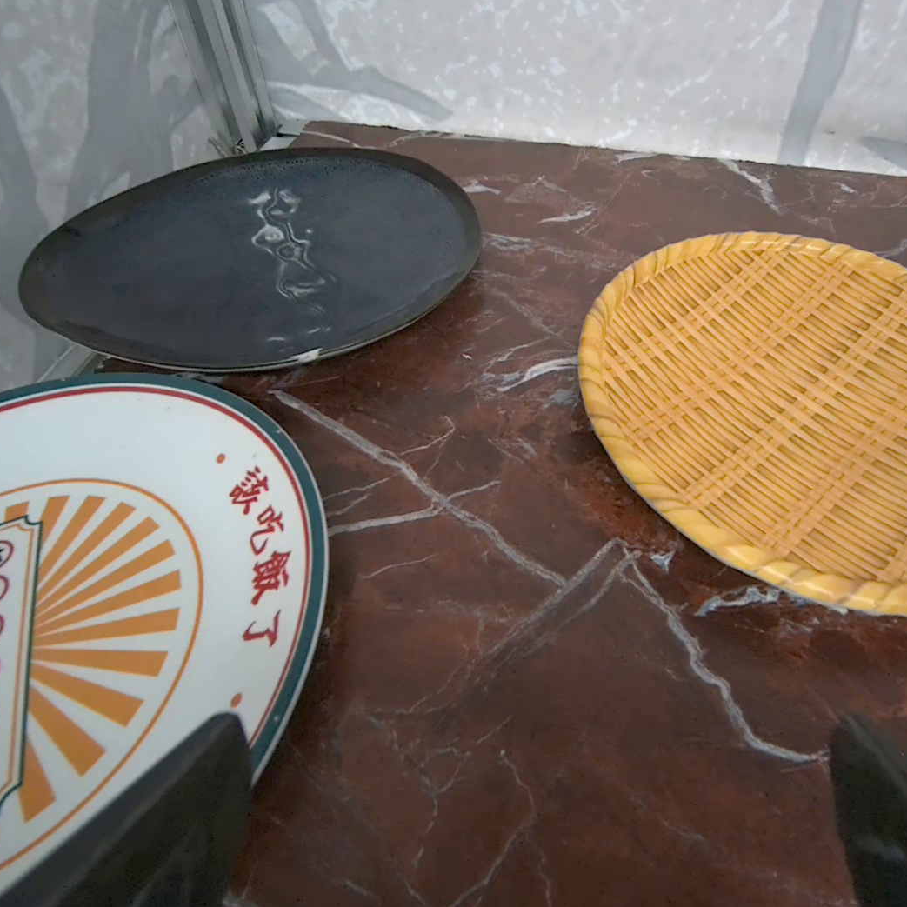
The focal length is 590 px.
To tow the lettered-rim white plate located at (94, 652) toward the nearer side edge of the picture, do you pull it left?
Yes.
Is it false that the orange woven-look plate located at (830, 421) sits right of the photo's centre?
No.
